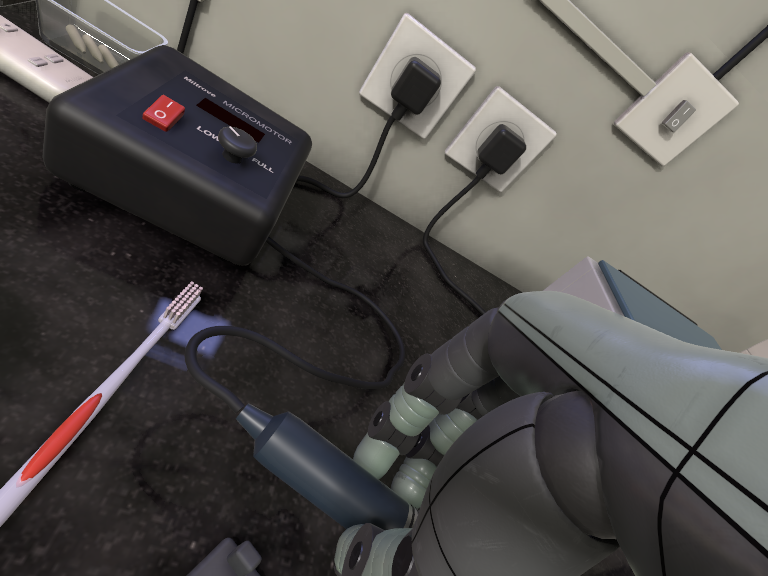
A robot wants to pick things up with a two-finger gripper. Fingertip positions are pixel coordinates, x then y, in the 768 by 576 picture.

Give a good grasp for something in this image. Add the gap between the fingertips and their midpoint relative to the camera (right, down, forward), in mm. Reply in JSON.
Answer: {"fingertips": [[12, 451], [65, 479]], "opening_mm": 25, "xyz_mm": [-154, 79, 186]}

